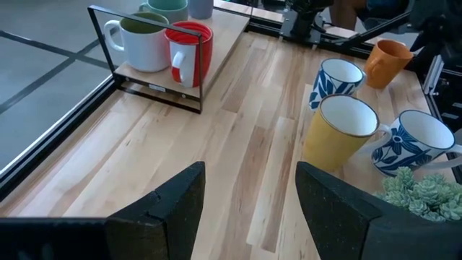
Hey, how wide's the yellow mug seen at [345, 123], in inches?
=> 4.9
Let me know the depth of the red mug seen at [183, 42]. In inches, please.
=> 15.9
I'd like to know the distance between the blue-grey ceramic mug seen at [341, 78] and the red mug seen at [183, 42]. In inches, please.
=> 12.5
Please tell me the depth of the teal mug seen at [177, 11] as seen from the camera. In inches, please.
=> 19.2
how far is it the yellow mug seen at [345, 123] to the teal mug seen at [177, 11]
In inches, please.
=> 15.7
